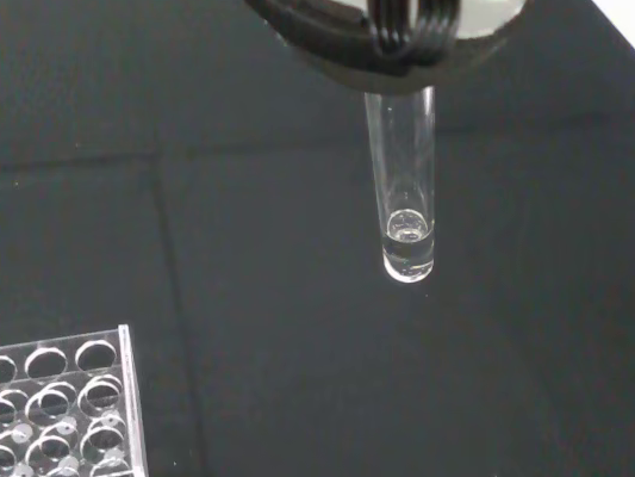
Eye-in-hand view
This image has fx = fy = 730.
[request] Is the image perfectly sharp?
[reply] No, it's a little soft and grainy.
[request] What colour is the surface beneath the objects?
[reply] The surface is black or very dark grey.
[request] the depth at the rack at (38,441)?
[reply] Approx. 0.409 meters.
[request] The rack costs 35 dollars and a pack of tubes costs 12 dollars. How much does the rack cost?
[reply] 35 dollars
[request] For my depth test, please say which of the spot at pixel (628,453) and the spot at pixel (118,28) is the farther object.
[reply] The spot at pixel (118,28).
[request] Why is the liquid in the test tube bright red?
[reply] The liquid in the tube isn't red; it is clear and colourless.
